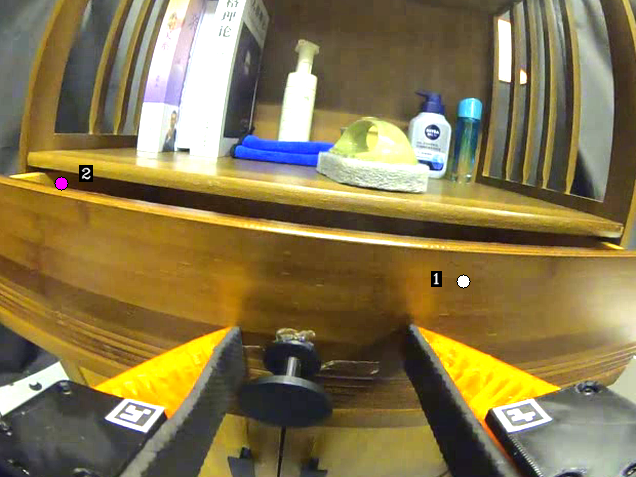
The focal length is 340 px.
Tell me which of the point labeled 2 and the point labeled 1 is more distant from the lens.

point labeled 2

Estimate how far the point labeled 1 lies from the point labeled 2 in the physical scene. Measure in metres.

0.304

